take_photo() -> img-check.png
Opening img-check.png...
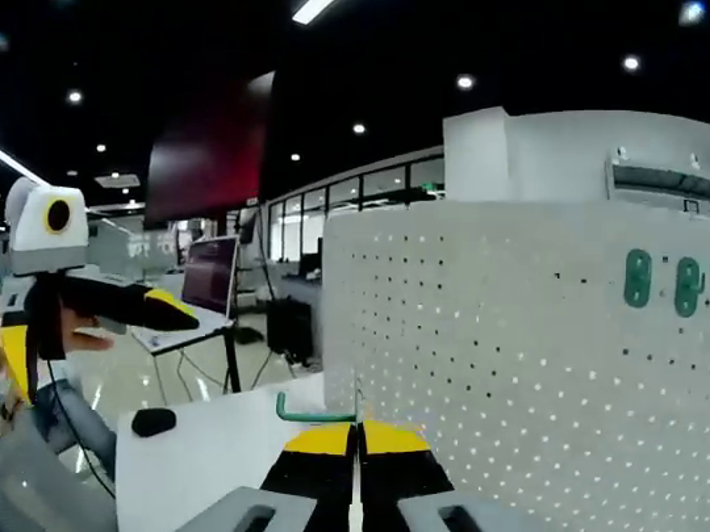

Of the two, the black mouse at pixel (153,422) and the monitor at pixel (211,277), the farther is the monitor.
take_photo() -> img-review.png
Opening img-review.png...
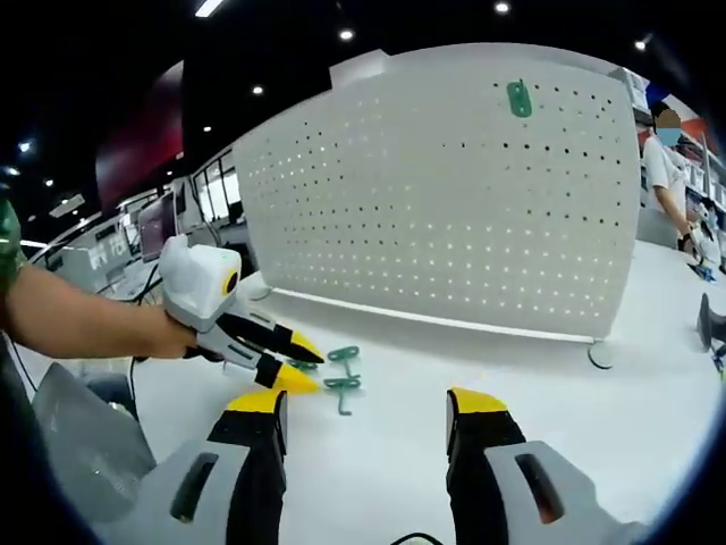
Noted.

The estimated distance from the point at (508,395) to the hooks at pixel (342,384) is 0.195 m.
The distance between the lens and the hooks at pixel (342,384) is 0.265 m.
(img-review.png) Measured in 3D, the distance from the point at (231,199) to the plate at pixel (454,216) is 5.751 m.
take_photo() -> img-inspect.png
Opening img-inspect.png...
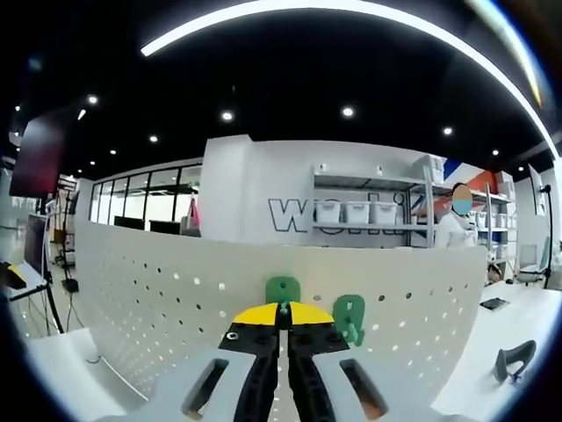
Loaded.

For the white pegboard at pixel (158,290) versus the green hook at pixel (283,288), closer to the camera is the green hook.
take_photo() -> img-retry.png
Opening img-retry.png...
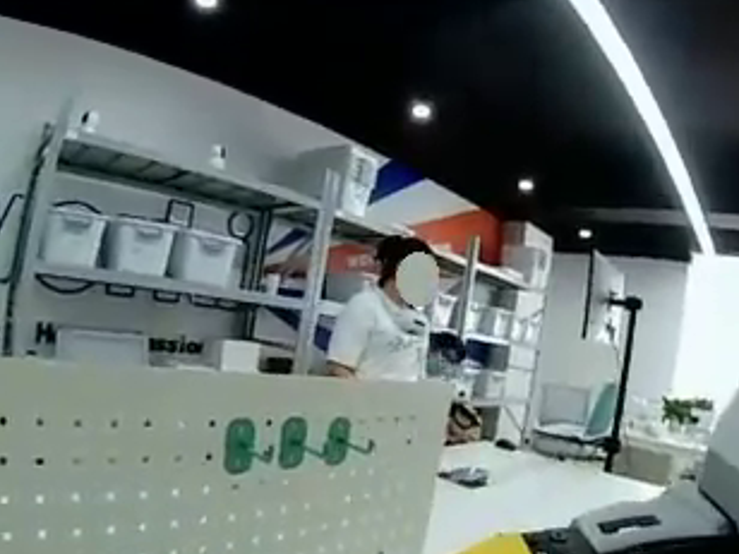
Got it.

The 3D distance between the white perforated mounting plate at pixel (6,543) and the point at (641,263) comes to 6.565 m.
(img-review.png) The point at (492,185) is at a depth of 0.235 m.
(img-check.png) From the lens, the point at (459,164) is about 2.542 m away.
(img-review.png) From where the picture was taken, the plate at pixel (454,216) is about 0.277 m away.
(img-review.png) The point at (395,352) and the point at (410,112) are 0.315 m apart.
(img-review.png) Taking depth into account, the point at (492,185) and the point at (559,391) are 0.255 m apart.
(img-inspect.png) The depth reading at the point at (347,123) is 2.518 m.
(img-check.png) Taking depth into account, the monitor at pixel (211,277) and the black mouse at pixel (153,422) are 0.486 m apart.
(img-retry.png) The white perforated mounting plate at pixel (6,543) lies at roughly 0.226 m from the camera.
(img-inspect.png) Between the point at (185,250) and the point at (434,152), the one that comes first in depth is the point at (185,250).
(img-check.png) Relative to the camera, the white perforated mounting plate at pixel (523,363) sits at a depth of 0.212 m.
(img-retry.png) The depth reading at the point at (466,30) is 2.699 m.
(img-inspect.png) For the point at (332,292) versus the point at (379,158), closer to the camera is the point at (332,292).
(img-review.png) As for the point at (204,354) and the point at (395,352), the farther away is the point at (395,352).
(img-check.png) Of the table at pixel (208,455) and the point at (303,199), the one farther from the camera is the point at (303,199).
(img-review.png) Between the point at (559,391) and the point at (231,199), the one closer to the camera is the point at (559,391).
